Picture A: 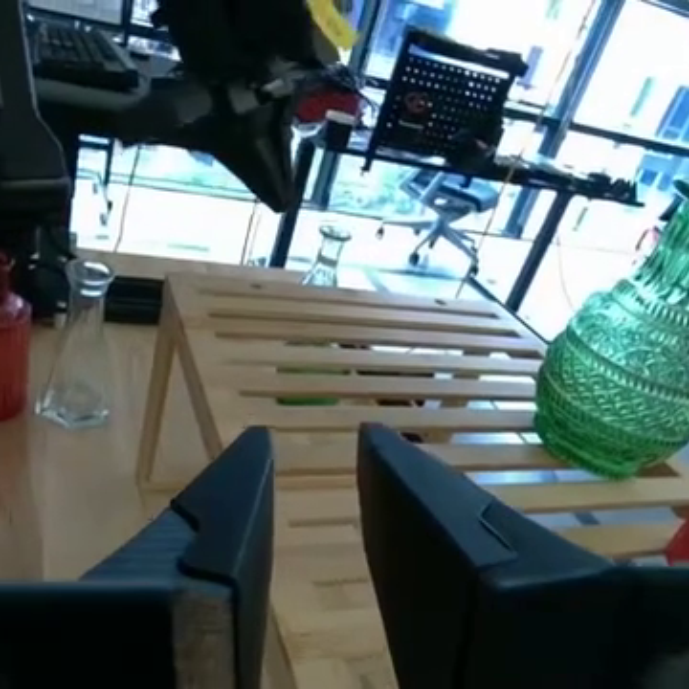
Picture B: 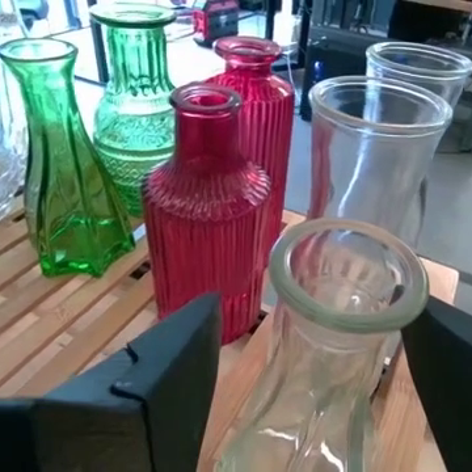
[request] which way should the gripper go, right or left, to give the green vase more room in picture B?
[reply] right
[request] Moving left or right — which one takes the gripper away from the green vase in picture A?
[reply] left
